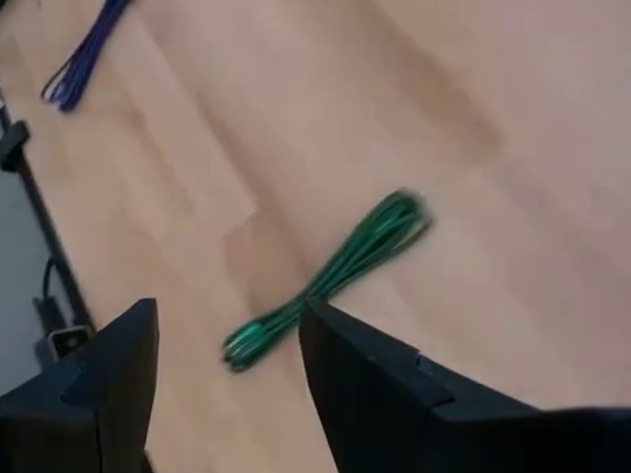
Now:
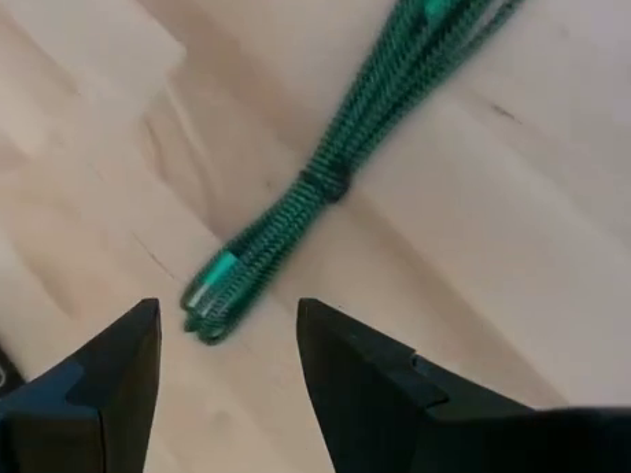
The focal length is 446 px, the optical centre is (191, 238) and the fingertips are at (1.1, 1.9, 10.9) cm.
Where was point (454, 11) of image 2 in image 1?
[386, 235]
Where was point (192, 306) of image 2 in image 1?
[228, 349]
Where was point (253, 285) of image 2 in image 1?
[266, 343]
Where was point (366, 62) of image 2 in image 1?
[341, 247]
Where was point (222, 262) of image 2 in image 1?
[252, 326]
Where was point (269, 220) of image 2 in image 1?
[281, 310]
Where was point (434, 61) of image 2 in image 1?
[373, 256]
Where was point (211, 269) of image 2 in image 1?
[244, 329]
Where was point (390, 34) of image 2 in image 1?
[354, 237]
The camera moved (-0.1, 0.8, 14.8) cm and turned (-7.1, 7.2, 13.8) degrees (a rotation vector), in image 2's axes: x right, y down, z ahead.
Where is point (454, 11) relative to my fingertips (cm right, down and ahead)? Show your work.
Match in image 1: (386, 235)
Lens distortion: small
With the camera's turn undone = (386, 235) rotated by (7.1, -7.2, -13.8) degrees = (313, 143)
Shift in x = 313 - 454 = -141 px
Pixels from centre = 313 - 191 = 122 px
Depth = (focal length * move right - pixels from centre * move ahead) / shift = (446 * (-0.1) - 122 * 14.8) / (-141) = (-44.6 - 1805.6) / (-141) = -1850.2 / (-141) = 13.1 cm
Right of the camera: about 7.8 cm
Down from the camera: about -6.8 cm
From the fingertips = (right, down, depth) - fingertips = (7.8, -6.8, 13.1) - (1.1, 1.9, 10.9) = (6.7, -8.7, 2.2) cm
Between the fingers? no
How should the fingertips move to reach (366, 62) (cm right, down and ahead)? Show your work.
Match in image 1: (341, 247)
Lens distortion: small
With the camera's turn undone = (341, 247) rotated by (7.1, -7.2, -13.8) degrees = (274, 164)
Shift in y = 164 - 62 = 102 px
Pixels from centre = 164 - 238 = -74 px
Depth = (focal length * move down - pixels from centre * move ahead) / shift = (446 * 0.8 - (-74) * 14.8) / 102 = (356.8 - (-1095.2)) / 102 = 1452 / 102 = 14.2 cm
Right of the camera = (x - centre x) * depth / focal length = (366 - 191) * 14.2 / 446 = 5.6 cm
Down from the camera = (y - centre y) * depth / focal length = (62 - 238) * 14.2 / 446 = -5.6 cm
From the fingertips = (right, down, depth) - fingertips = (5.6, -5.6, 14.2) - (1.1, 1.9, 10.9) = (4.5, -7.5, 3.3) cm
Between the fingers? no
